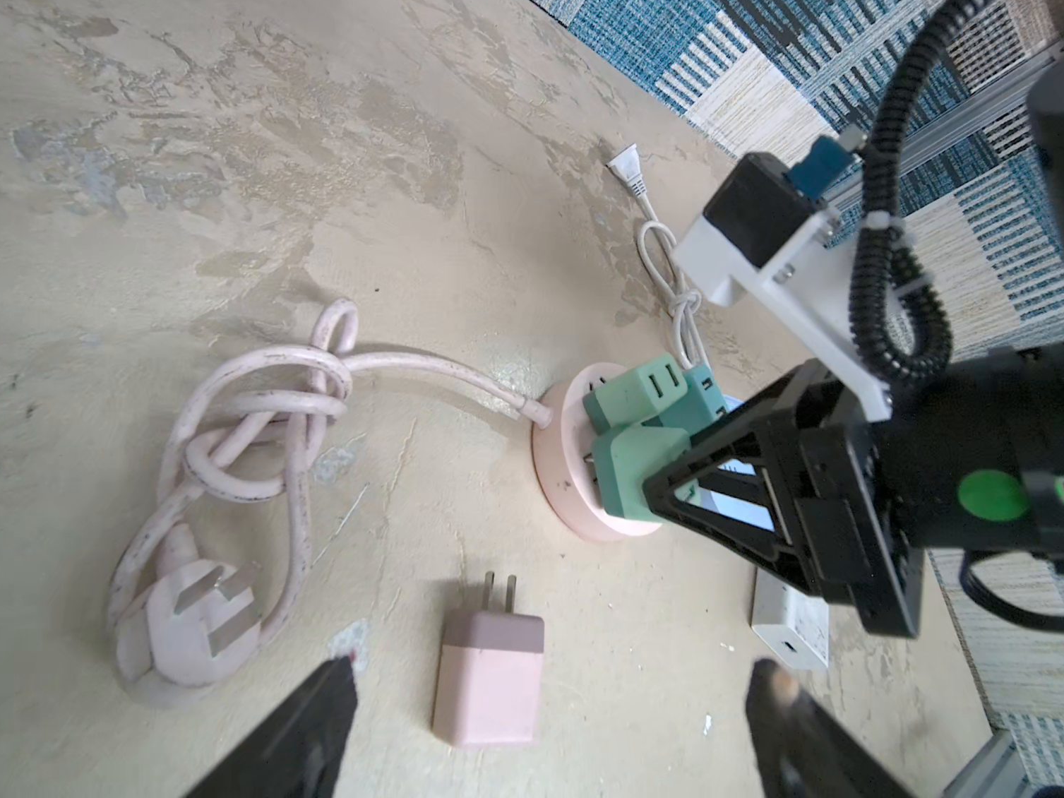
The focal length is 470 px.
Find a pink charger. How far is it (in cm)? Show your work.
Position in the image: (488, 676)
Edge pixels: (439, 656), (542, 667)
Size in the image = √((542 − 439)² + (667 − 656)²) = 104 px
Physical size ≈ 4.5 cm
Depth = focal length × physical size / size in the image = 470 × 4.5 / 104 = 20.3 cm
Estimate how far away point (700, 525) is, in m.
0.210
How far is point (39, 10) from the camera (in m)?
0.206
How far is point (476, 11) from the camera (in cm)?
41.8
